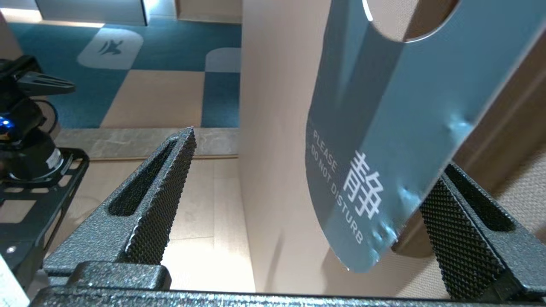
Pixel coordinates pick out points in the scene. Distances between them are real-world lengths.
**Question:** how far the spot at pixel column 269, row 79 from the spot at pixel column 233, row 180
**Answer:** 3 ft

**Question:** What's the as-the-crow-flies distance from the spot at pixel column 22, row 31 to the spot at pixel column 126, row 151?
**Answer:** 6 ft

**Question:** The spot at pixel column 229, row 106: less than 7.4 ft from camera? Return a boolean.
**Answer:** true

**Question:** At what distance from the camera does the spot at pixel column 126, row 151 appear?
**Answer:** 4 ft

